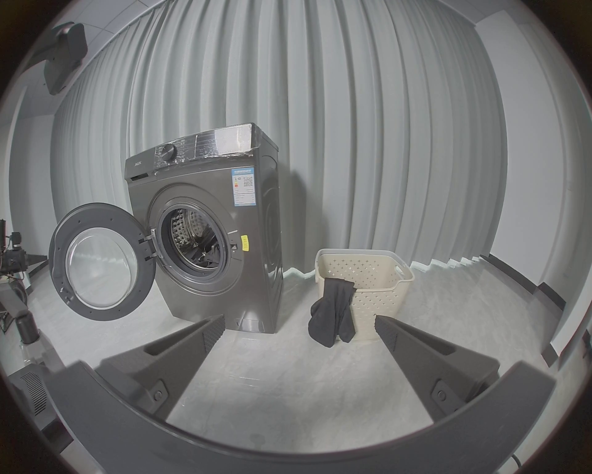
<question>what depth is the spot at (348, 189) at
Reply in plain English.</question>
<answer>The depth of the spot at (348, 189) is 0.940 m.</answer>
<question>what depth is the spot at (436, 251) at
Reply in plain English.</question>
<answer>The depth of the spot at (436, 251) is 1.131 m.</answer>
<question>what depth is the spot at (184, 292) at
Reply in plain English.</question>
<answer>The depth of the spot at (184, 292) is 0.616 m.</answer>
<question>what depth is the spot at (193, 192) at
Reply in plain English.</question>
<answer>The depth of the spot at (193, 192) is 0.461 m.</answer>
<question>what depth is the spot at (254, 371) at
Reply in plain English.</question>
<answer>The depth of the spot at (254, 371) is 0.511 m.</answer>
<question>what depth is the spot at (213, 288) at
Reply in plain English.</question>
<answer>The depth of the spot at (213, 288) is 0.596 m.</answer>
